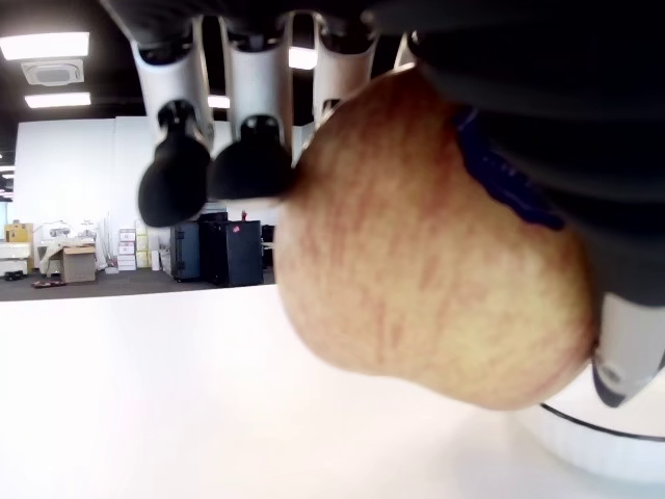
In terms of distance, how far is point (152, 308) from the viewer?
0.491 meters
